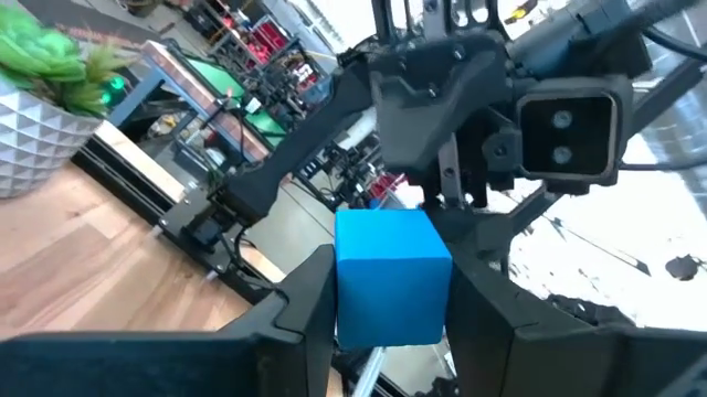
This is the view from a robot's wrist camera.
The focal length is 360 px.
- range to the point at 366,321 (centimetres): 9.7
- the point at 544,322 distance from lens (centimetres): 6.3
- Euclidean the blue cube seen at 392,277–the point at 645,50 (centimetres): 21.9
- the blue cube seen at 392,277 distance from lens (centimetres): 9.3
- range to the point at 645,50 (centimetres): 20.3
